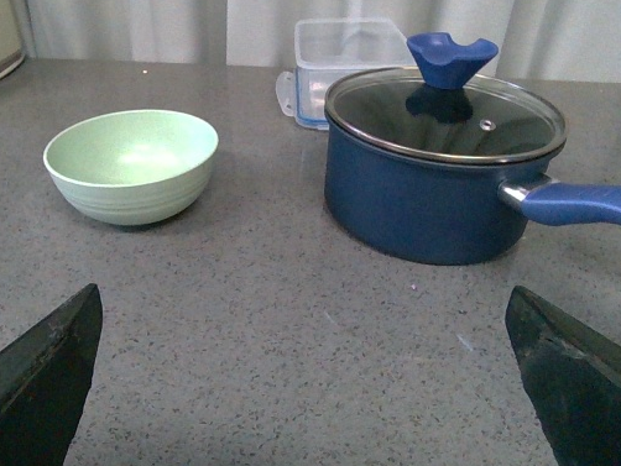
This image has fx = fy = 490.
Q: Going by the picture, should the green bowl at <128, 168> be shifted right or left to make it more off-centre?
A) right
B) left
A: B) left
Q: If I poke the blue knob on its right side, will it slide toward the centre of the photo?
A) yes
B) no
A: A) yes
